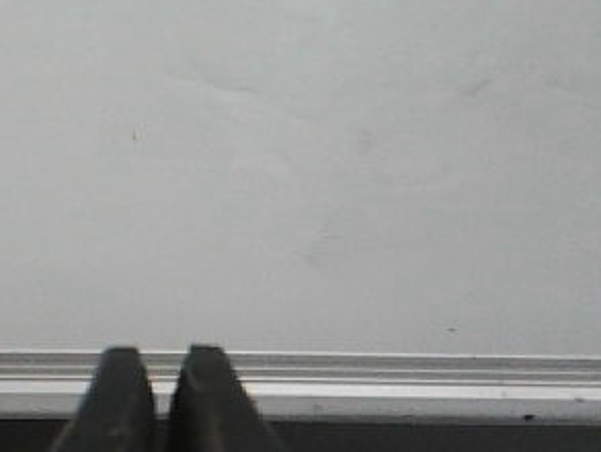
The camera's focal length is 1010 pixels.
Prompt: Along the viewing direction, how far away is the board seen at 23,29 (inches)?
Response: 9.0 in

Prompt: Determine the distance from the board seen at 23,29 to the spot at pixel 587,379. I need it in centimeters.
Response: 17.6 cm

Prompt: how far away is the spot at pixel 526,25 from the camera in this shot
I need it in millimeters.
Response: 238 mm

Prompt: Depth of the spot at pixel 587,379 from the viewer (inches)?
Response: 11.5 in

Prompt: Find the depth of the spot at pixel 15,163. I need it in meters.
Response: 0.243 m

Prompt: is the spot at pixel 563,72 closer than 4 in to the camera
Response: no

